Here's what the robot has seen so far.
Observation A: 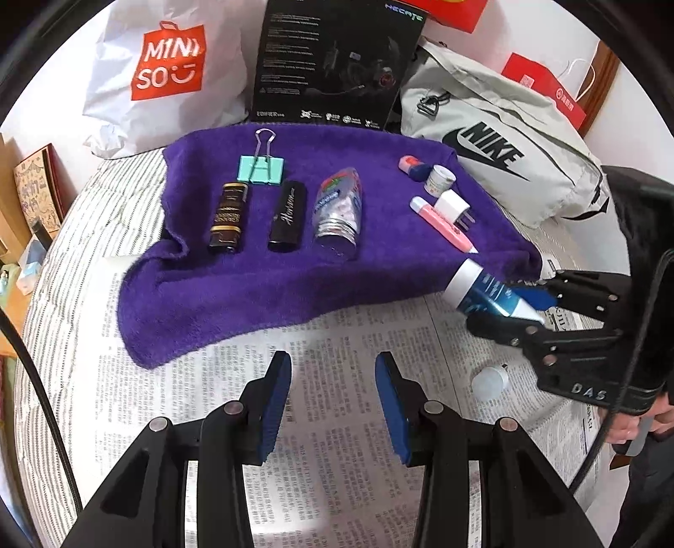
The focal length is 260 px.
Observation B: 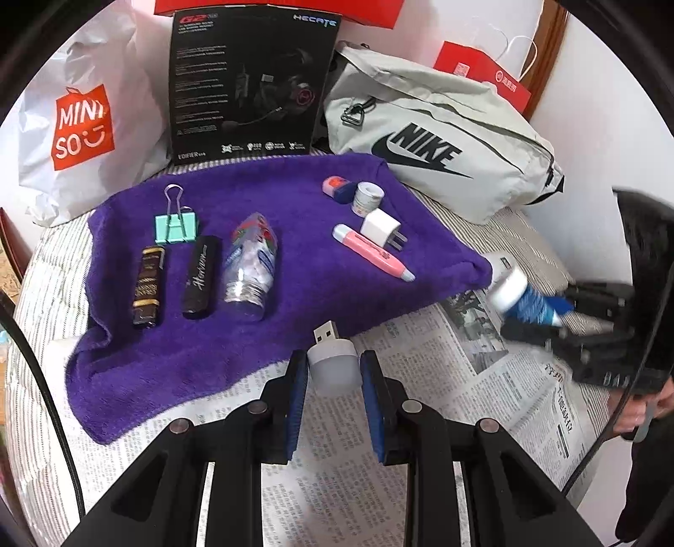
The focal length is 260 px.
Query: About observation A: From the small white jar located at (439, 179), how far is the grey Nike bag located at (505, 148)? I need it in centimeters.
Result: 15.1 cm.
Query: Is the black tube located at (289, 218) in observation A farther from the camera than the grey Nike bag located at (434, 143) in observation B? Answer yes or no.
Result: No.
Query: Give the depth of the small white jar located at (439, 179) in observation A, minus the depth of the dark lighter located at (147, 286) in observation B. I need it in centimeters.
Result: 9.4 cm.
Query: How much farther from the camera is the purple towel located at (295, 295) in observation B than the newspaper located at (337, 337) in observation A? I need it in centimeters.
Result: 3.6 cm.
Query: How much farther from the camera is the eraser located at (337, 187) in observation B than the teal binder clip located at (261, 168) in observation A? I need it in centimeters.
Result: 5.8 cm.
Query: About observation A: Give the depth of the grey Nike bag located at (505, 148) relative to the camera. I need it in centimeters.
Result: 26.9 cm.
